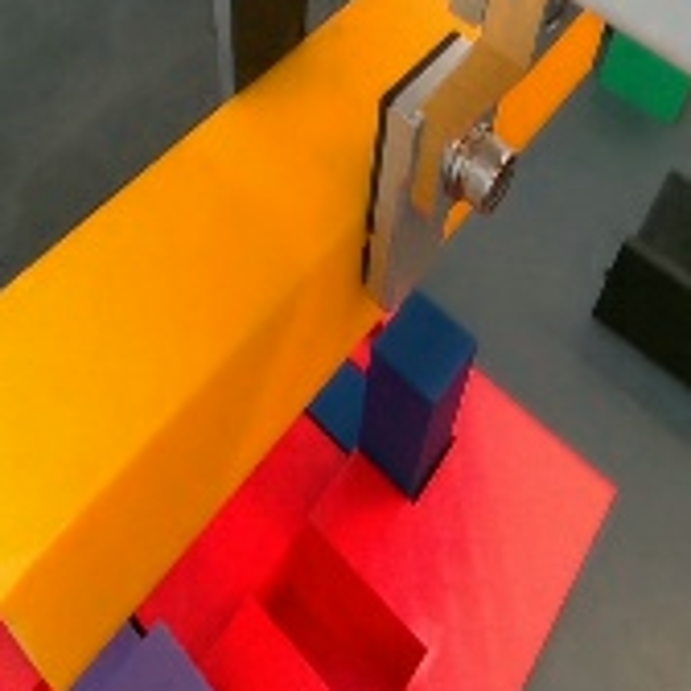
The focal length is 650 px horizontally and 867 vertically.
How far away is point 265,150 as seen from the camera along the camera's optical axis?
0.500 ft

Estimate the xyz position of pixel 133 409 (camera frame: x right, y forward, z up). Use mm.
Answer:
(-40, 117, -9)

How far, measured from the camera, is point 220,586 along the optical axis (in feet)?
0.867

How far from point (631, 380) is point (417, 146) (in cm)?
30.3

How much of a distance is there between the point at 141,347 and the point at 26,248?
30.3cm

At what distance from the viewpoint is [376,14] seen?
18.1 cm

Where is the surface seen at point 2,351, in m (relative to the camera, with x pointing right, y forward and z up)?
(-0.067, 0.120, -0.001)

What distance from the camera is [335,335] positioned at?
15.8 centimetres

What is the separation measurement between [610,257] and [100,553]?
391 mm

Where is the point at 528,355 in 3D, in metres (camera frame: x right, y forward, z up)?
(0.107, 0.391, -0.004)

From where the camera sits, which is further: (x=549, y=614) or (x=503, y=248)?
(x=503, y=248)

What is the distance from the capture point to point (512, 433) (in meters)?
0.299

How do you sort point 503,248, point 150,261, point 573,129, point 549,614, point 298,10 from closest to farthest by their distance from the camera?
1. point 150,261
2. point 298,10
3. point 549,614
4. point 503,248
5. point 573,129

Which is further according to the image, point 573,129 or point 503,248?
point 573,129

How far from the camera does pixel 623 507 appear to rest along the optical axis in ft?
1.145

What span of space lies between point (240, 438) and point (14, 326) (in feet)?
0.164

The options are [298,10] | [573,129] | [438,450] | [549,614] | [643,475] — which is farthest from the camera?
[573,129]

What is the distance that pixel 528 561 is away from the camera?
10.71 inches

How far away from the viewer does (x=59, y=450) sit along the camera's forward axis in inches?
4.40

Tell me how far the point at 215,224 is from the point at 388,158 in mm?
39

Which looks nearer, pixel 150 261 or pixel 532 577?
pixel 150 261

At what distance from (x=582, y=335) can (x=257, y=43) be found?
29.8 centimetres

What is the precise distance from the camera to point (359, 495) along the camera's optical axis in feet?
0.914
